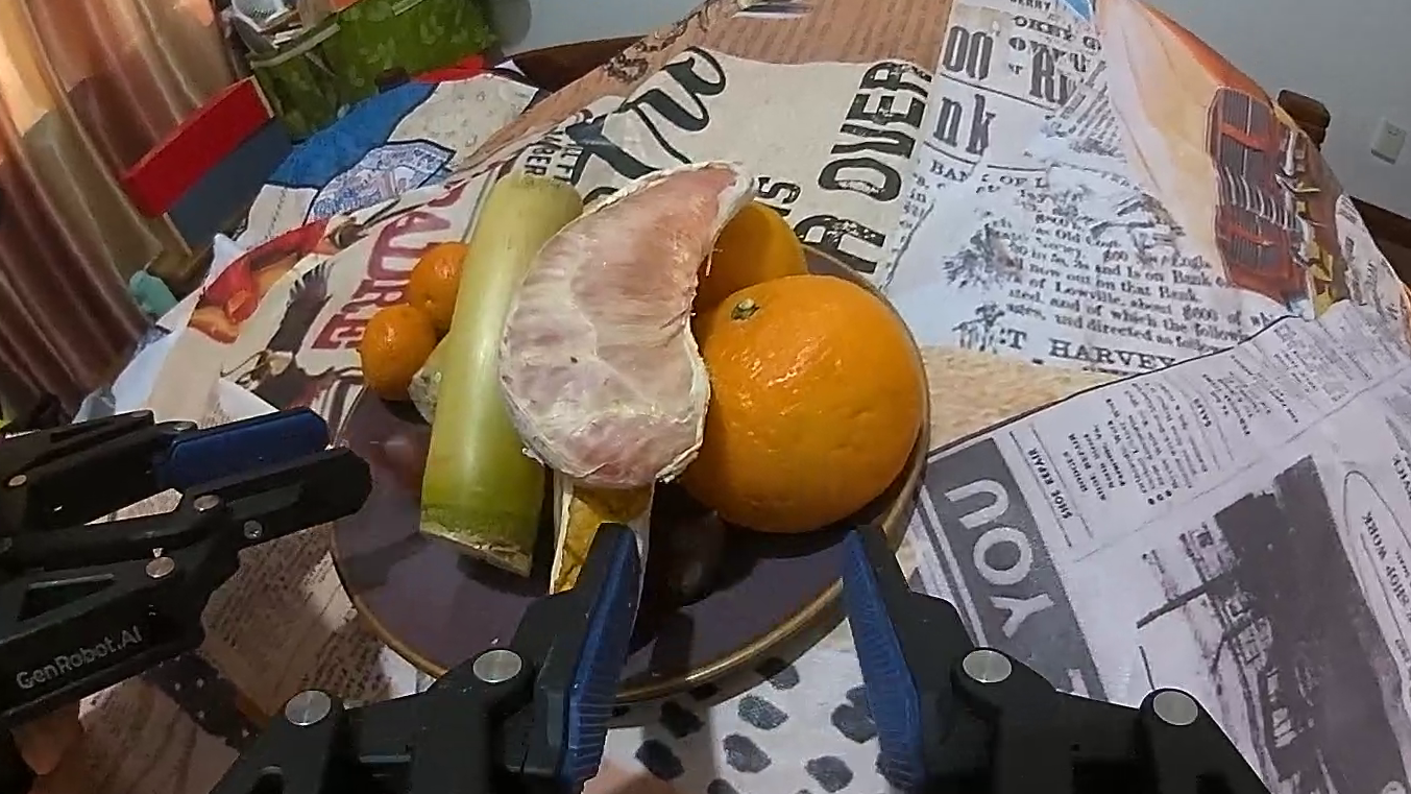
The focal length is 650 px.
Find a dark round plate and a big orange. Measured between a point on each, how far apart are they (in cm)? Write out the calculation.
Dark round plate: pixel (438, 608), depth: about 15.7 cm
Big orange: pixel (815, 373), depth: about 13.9 cm
Offset across the image: about 11.7 cm
Depth offset = 15.7 - 13.9 = 1.8 cm
Straight-line distance = sqrt(offset across the image^2 + depth offset^2) = sqrt(11.7^2 + 1.8^2) = 11.8 cm
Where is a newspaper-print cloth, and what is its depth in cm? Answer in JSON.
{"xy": [1087, 213], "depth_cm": 26.3}
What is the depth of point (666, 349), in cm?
13.2
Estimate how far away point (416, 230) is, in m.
0.30
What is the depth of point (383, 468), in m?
0.20
